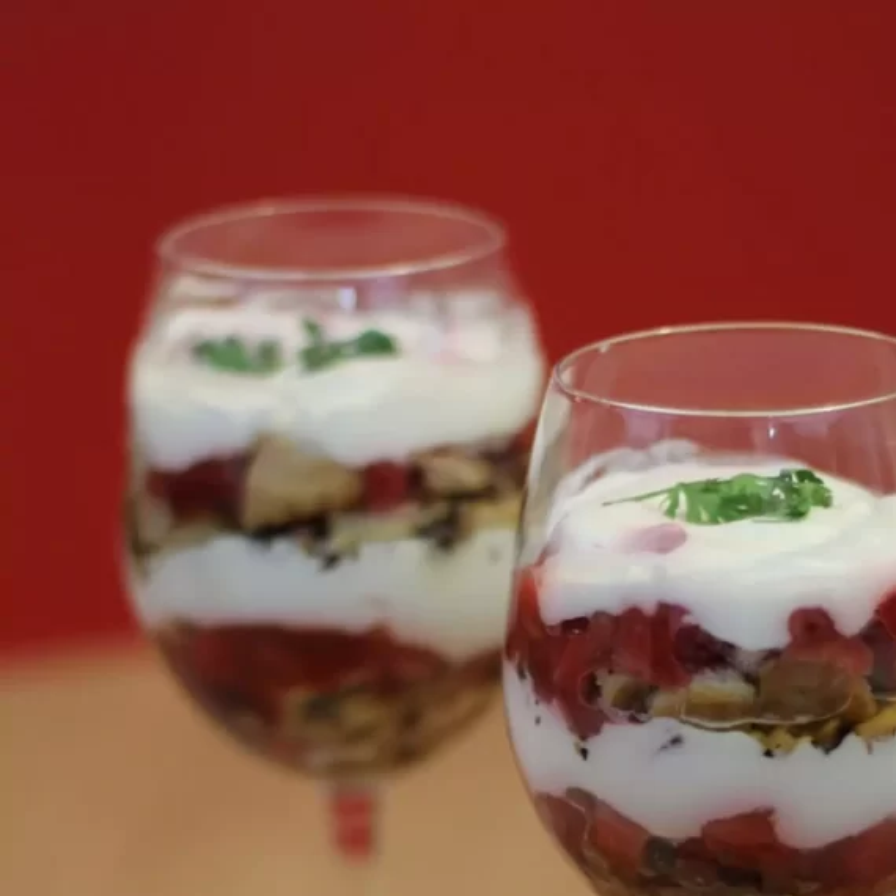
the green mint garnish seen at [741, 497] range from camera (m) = 0.664
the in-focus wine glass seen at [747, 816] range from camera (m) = 0.674
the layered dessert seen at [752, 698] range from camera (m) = 0.665
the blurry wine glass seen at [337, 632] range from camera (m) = 0.792
